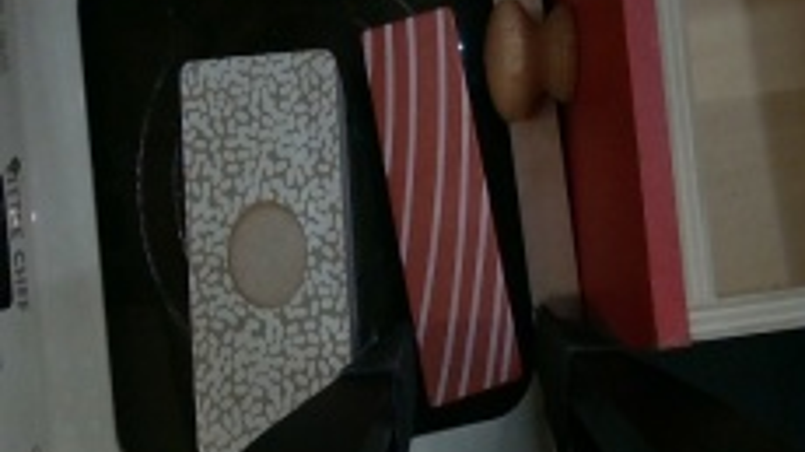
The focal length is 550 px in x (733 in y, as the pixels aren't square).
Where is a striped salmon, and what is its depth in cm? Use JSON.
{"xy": [449, 201], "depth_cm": 14.9}
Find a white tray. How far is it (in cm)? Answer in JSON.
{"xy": [71, 183], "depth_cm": 15.1}
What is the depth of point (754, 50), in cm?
18.5
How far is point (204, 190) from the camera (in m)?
0.137
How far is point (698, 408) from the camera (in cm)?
9.2
